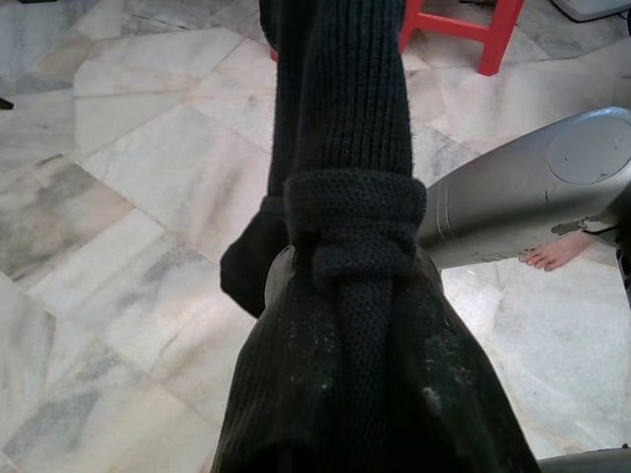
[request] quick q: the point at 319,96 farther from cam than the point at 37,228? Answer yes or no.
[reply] No.
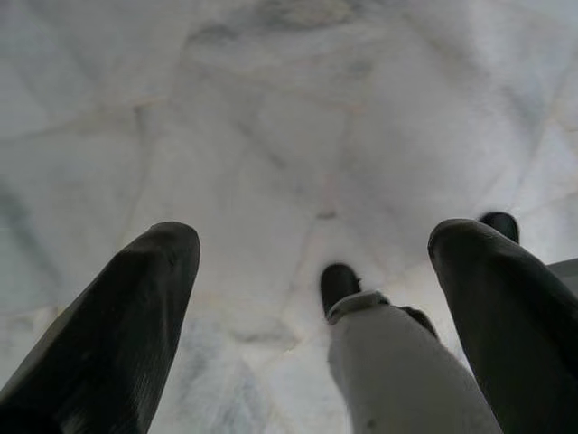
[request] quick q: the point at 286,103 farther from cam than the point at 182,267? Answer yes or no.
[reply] Yes.
